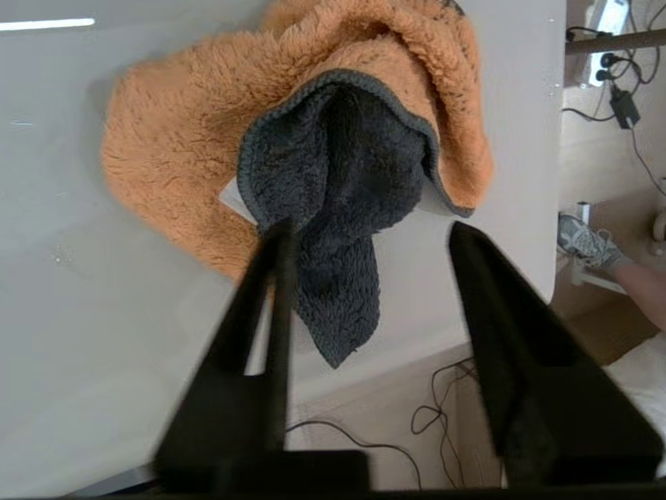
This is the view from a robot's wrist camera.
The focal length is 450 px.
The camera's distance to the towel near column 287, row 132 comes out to 14.6 centimeters.
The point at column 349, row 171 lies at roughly 17.1 centimeters from the camera.
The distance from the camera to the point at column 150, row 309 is 19.6 centimeters.
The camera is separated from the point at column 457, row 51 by 16.9 centimeters.
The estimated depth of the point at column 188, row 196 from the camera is 17.0 centimeters.
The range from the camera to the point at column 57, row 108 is 15.8 centimeters.
